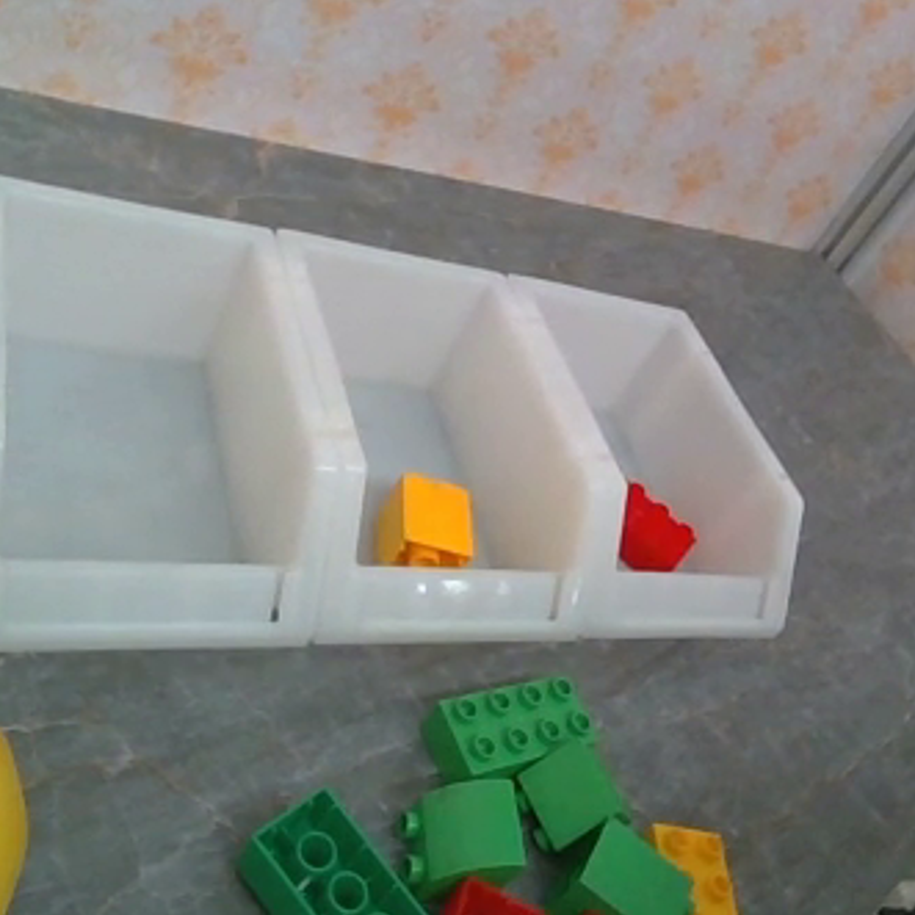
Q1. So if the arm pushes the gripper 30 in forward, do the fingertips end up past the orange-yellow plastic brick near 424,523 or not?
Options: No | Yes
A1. Yes

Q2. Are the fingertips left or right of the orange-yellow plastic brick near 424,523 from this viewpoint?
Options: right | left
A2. right

